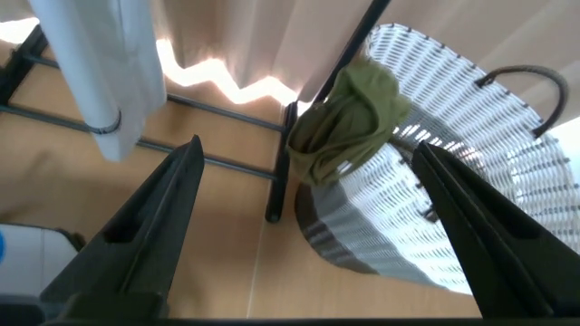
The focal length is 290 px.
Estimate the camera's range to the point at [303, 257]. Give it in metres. It's roughly 0.772 m from the lens.
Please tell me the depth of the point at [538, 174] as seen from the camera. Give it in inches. Depth: 21.6 in.
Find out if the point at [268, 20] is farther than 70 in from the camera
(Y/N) N
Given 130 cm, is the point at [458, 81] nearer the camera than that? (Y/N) Y
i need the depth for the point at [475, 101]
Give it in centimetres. The point at [475, 101] sits about 58.7 cm away.
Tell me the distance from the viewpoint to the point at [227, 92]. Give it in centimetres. Estimated at 87.6 cm.
